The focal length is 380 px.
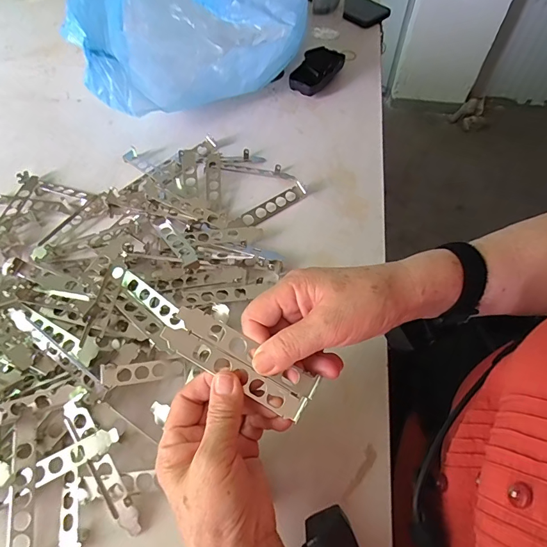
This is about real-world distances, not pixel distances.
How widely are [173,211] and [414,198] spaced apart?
1104mm

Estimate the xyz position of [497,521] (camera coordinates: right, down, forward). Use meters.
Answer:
(0.126, 0.140, 0.217)

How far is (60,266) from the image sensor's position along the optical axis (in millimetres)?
439

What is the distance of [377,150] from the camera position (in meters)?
0.54

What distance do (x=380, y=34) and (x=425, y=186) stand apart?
761mm

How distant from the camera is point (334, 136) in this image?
1.826 feet

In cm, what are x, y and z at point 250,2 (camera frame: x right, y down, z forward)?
(-2.9, -33.5, 47.7)

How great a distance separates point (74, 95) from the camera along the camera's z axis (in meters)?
0.60

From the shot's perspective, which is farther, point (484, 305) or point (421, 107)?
point (421, 107)

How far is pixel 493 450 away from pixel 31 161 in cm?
60.8

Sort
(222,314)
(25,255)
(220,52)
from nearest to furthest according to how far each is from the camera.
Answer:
(222,314), (25,255), (220,52)

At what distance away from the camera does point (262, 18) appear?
0.49 metres

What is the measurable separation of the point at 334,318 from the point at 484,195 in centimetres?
129.8

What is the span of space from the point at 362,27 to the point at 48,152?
58.2 centimetres

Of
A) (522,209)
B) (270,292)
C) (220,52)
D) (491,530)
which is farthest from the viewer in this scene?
(522,209)

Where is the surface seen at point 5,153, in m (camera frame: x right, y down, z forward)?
(-0.372, -0.167, 0.534)

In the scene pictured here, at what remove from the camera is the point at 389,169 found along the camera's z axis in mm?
1417

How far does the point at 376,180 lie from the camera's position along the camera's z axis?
0.50 metres

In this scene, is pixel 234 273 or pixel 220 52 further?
pixel 220 52

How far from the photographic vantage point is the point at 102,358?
0.36 meters

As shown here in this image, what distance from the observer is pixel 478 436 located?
0.29m

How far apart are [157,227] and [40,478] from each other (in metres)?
0.27
